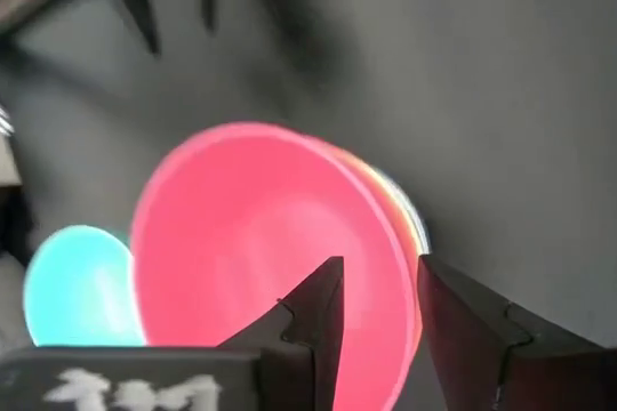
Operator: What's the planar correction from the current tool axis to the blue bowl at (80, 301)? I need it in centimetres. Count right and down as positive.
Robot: -30.4, 18.3
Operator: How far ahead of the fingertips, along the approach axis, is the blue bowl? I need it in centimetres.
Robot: 24.7
